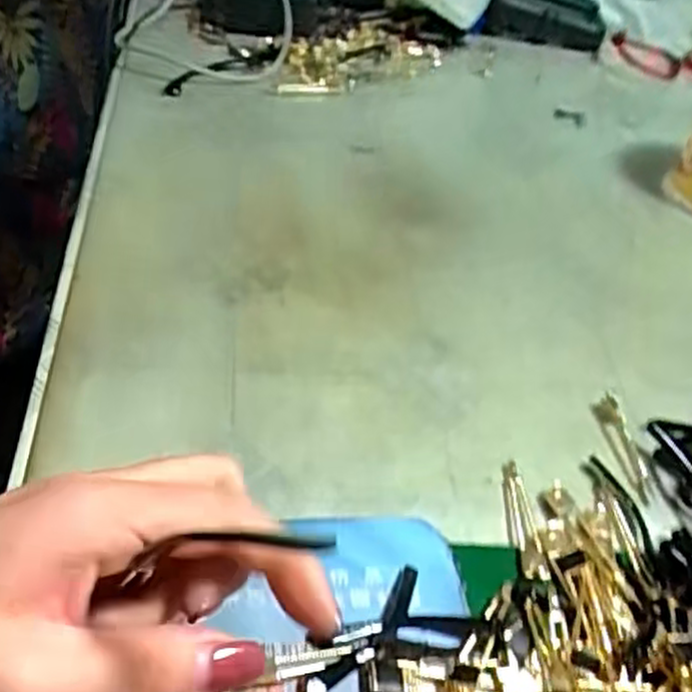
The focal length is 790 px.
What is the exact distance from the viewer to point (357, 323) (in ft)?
1.45

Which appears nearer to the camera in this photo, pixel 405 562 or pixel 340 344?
pixel 405 562

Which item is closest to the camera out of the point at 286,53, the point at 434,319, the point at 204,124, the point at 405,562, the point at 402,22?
the point at 405,562

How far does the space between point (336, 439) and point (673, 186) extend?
14.53 inches

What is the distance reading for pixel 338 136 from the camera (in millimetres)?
627

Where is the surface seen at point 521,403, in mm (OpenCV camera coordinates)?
(87, 31, 411)

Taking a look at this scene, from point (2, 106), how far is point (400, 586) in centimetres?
115.9

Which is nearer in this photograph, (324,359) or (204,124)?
(324,359)

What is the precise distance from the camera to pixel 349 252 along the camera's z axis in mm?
503

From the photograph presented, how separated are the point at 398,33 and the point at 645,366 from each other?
0.43 metres

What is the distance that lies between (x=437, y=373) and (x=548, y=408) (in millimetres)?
59

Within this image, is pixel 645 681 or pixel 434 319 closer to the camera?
pixel 645 681

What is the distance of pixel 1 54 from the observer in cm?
119.4

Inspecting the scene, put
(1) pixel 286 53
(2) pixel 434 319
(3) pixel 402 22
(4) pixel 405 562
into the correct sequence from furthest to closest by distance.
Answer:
(3) pixel 402 22 > (1) pixel 286 53 > (2) pixel 434 319 > (4) pixel 405 562

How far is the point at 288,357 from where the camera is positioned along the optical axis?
0.41 meters

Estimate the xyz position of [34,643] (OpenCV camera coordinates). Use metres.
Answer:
(-0.076, 0.072, 0.176)

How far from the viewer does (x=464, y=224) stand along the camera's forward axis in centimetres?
54.9

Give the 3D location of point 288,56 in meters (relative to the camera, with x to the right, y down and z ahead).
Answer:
(-0.051, -0.230, 0.695)

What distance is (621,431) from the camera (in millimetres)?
408

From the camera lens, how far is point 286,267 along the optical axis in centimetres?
46.8

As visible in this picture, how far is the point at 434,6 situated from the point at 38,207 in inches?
24.75

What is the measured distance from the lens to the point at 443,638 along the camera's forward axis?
29.2cm

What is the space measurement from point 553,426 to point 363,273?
0.15 m
